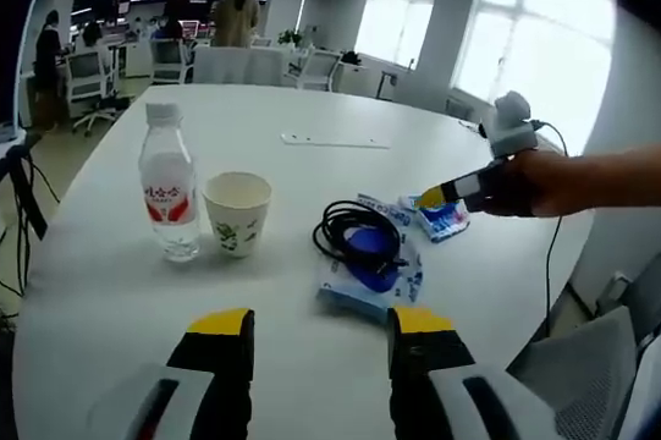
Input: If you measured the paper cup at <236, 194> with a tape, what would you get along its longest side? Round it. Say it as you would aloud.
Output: nine centimetres
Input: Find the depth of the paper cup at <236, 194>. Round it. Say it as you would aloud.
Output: twenty-eight centimetres
